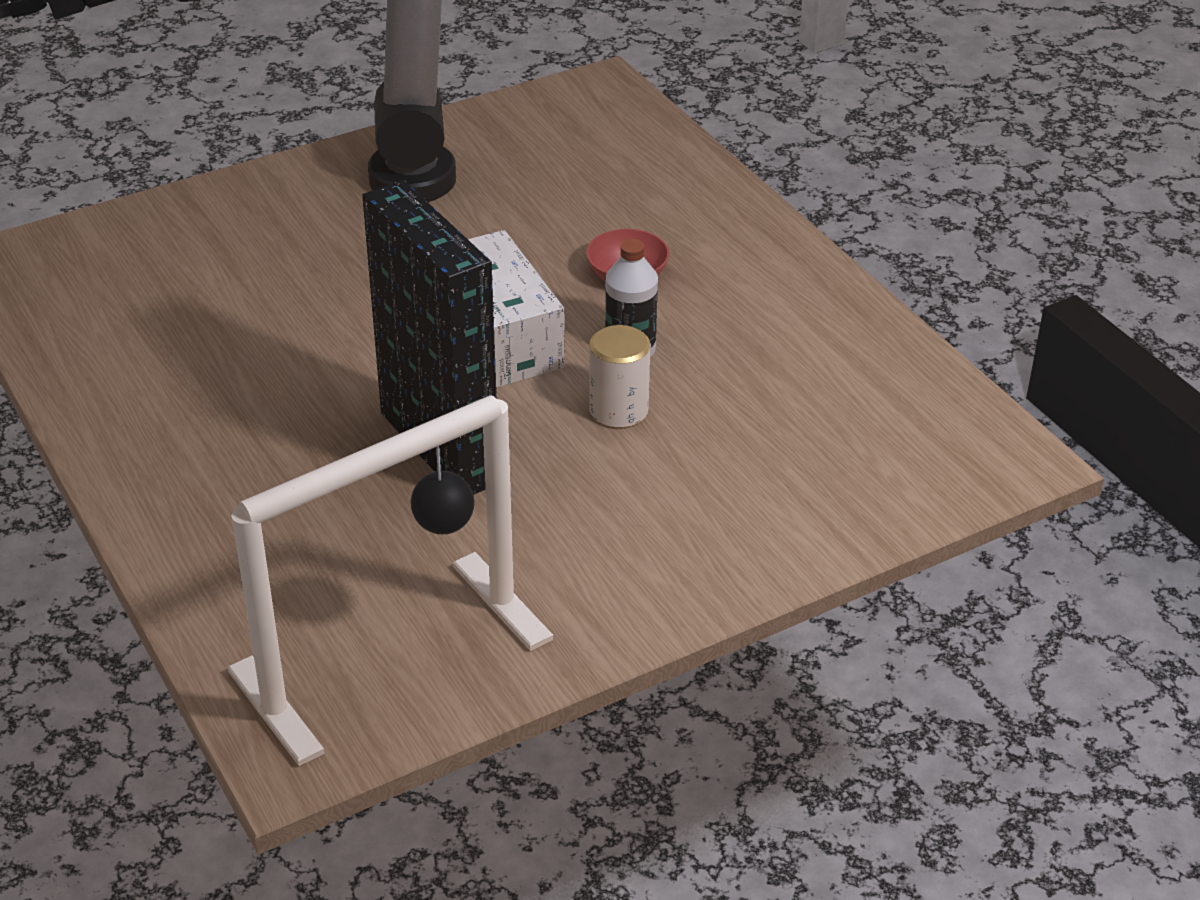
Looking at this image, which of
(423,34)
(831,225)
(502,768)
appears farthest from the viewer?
(831,225)

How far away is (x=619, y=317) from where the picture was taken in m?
2.506

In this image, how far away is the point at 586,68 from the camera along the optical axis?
311.4cm

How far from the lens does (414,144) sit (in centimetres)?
276.6

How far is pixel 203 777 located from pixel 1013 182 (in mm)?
2392

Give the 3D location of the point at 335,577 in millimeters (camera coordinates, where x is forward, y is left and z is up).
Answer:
(2248, 301, -145)

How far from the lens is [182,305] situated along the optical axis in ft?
8.650

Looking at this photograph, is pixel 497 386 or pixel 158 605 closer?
pixel 158 605

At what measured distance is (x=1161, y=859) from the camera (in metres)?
3.108

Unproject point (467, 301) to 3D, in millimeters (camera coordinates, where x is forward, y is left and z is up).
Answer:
(2170, 146, 163)

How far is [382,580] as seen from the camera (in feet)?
7.366

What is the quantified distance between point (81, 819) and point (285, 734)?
4.077ft

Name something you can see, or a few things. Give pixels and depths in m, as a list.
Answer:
- can (619, 376): 2.392 m
- ball (442, 503): 2.031 m

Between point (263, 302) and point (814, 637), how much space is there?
4.204 feet

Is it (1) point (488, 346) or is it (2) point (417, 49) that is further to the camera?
(2) point (417, 49)

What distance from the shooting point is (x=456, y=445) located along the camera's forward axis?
2.294 metres

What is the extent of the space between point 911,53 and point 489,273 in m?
3.103

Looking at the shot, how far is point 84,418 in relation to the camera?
2458 mm
